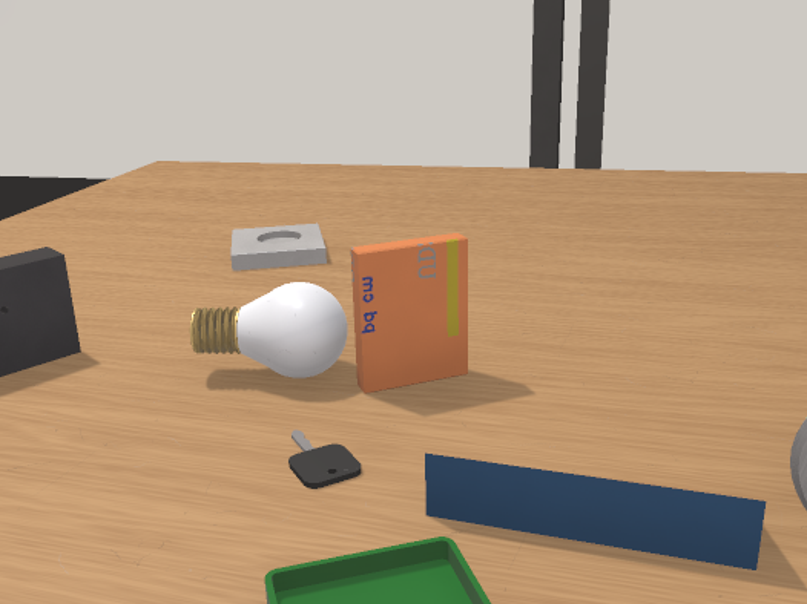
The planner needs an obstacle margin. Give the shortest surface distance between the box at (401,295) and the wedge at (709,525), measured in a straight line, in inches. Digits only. 3.1
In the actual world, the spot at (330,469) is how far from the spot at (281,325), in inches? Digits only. 3.7
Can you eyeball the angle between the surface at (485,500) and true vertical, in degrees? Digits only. 0
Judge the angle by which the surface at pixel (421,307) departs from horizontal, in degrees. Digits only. 90
